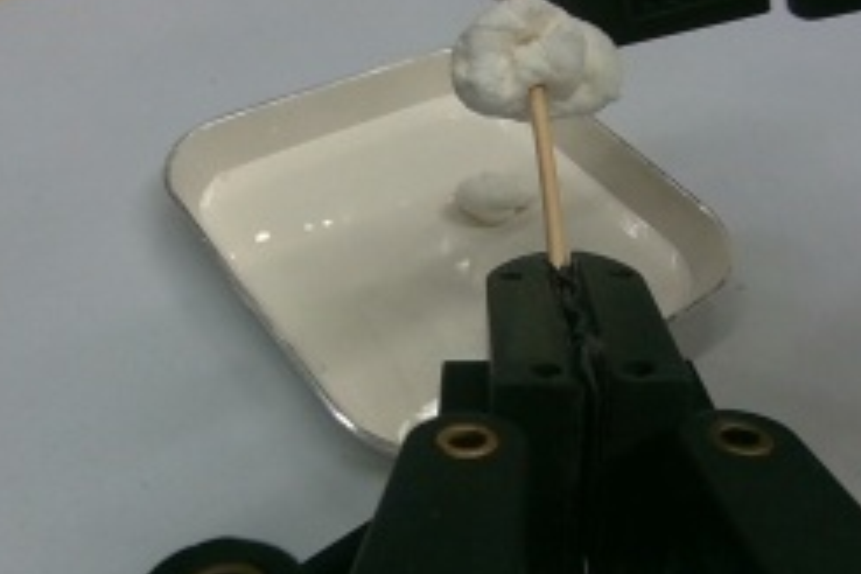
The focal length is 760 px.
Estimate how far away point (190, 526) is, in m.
0.19
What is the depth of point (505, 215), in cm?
27.1
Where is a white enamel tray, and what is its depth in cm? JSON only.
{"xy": [313, 180], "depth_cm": 27.3}
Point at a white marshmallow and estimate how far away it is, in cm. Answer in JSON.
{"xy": [526, 47], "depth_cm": 11.5}
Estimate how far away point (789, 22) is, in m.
0.41
